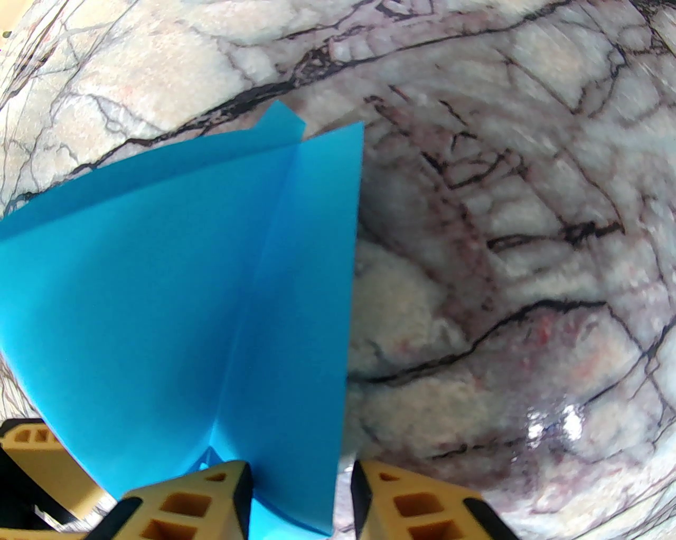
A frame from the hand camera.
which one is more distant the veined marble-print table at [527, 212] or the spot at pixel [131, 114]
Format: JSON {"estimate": "spot at pixel [131, 114]"}
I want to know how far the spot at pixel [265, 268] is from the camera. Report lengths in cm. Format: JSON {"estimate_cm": 9}
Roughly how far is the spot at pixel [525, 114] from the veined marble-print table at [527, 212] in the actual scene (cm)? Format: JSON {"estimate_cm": 2}
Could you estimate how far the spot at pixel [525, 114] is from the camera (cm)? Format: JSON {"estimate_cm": 6}
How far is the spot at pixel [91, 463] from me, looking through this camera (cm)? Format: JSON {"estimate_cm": 7}
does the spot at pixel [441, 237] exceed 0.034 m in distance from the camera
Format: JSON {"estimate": true}
